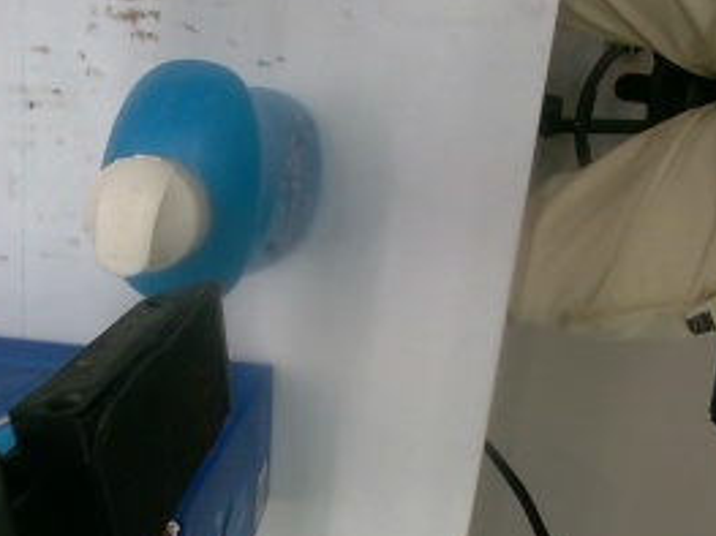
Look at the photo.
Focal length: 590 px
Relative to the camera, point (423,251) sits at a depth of 14.0 inches.
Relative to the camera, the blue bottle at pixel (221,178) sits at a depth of 7.4 inches.
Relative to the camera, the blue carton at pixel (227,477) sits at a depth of 11.2 inches.
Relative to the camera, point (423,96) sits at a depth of 13.4 inches.
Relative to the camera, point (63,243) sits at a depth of 14.5 inches.
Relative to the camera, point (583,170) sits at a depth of 19.7 inches.
